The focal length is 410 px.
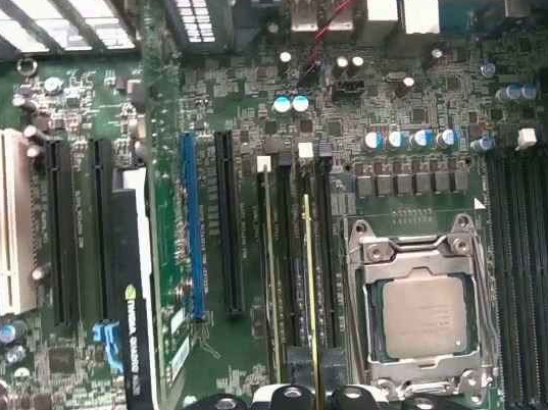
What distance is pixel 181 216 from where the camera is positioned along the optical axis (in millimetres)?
175

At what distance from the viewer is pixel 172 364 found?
0.478 ft

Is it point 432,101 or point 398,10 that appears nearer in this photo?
point 398,10

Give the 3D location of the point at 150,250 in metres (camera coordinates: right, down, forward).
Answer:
(-0.041, 0.015, 0.137)

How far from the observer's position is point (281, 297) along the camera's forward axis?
0.204m

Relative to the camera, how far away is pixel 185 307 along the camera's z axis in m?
0.173

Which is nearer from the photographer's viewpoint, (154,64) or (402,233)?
(154,64)

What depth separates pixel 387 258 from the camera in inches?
8.17

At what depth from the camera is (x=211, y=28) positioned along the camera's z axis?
0.185 m

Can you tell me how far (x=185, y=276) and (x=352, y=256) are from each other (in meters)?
0.085

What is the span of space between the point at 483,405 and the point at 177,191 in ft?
0.632

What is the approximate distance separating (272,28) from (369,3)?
4.8 cm

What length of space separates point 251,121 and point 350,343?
12.5cm

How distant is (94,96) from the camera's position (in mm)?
208

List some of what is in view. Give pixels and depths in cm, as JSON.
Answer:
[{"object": "green motherboard", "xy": [403, 134], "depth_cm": 21.3}]

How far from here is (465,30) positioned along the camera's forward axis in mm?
217

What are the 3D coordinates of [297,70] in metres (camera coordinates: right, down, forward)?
(0.012, -0.070, 0.212)
